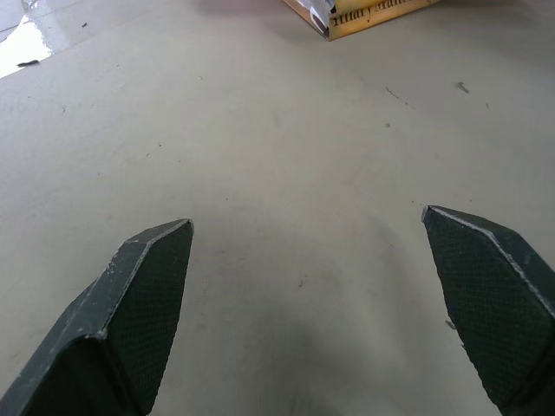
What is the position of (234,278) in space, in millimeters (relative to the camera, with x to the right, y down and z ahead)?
(-15, 25, 122)

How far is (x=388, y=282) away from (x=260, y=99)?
11.6 centimetres

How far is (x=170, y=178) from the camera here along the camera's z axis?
0.502 feet

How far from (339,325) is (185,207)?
77 millimetres

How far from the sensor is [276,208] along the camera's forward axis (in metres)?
0.142

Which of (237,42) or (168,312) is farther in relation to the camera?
(237,42)

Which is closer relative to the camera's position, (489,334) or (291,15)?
(489,334)

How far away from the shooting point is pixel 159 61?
0.669 feet

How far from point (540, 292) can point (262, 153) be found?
0.122m

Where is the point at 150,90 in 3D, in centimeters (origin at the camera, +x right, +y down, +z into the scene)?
(-7.0, -6.6, 18.8)

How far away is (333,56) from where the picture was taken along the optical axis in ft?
0.681

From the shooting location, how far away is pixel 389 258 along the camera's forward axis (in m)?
0.128

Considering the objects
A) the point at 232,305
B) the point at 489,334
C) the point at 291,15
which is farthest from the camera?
the point at 291,15

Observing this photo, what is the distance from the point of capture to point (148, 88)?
0.622ft

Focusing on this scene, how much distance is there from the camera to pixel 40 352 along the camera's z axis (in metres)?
0.055

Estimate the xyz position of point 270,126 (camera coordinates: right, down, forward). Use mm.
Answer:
(-4, -41, 171)

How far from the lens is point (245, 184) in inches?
5.90

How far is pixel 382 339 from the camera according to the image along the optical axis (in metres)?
0.110

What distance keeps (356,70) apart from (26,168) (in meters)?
0.179

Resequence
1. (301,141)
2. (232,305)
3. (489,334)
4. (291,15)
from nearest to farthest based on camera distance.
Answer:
(489,334), (232,305), (301,141), (291,15)

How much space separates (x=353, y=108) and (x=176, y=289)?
0.134m

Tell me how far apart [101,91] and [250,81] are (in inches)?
3.24
